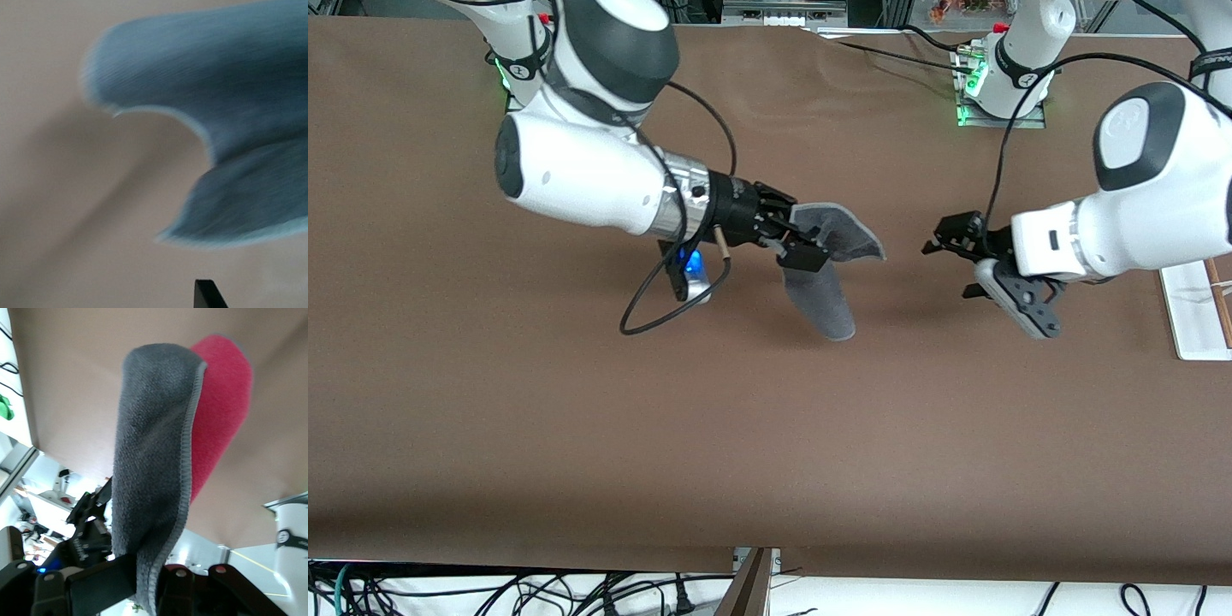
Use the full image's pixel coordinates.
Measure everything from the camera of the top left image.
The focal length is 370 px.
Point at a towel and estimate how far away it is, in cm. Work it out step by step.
Position in the image: (279, 144)
Endpoints: (243, 4), (279, 233)
Apparent span = √((279 − 243)² + (233 − 4)²) = 232 px
True span ≈ 14.8 cm
Depth = focal length × true span / apparent span = 370 × 14.8 / 232 = 23.6 cm
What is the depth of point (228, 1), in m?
0.676
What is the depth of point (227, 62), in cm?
24.3
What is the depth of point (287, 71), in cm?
24.5
